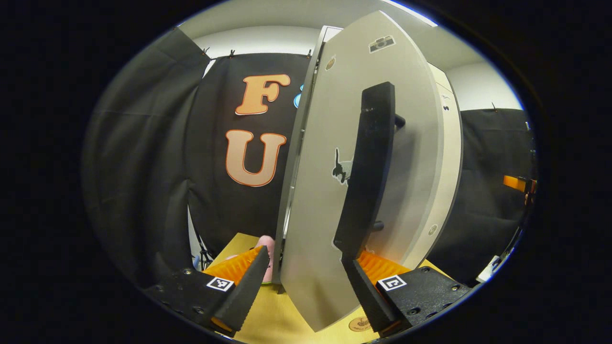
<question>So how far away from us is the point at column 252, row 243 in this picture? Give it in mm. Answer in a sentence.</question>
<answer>From the lens, the point at column 252, row 243 is about 703 mm away.</answer>
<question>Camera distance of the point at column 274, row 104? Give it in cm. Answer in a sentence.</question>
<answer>Seen from the camera, the point at column 274, row 104 lies at a depth of 72.7 cm.</answer>
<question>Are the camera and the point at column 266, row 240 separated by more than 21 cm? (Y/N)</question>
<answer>Y</answer>
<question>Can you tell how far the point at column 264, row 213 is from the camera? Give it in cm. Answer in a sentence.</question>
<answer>The point at column 264, row 213 sits 77.3 cm from the camera.</answer>
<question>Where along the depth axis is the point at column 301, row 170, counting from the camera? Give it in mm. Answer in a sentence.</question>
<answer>Looking through the camera, the point at column 301, row 170 is about 296 mm away.</answer>
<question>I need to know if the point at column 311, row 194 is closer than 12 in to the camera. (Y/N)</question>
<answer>Y</answer>
